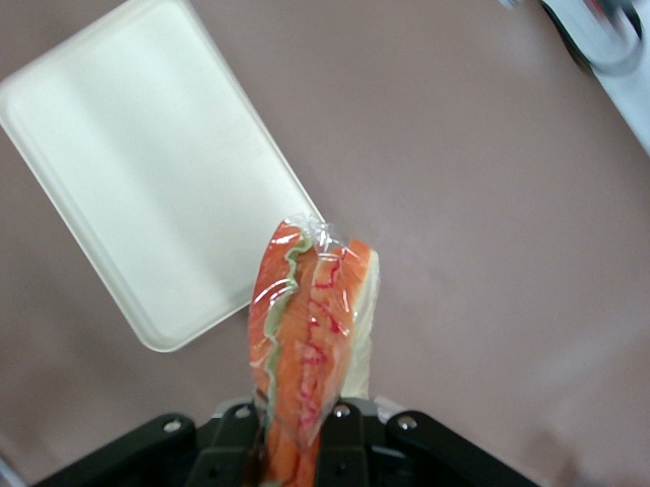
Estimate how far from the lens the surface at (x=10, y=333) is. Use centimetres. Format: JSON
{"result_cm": 48.8}

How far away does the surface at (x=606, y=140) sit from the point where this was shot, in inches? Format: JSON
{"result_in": 18.3}

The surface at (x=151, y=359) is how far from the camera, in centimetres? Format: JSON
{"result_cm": 48.6}

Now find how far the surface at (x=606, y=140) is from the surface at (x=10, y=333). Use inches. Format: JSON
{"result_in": 30.4}

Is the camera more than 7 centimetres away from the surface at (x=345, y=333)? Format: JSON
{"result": true}

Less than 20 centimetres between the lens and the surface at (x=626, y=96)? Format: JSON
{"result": false}

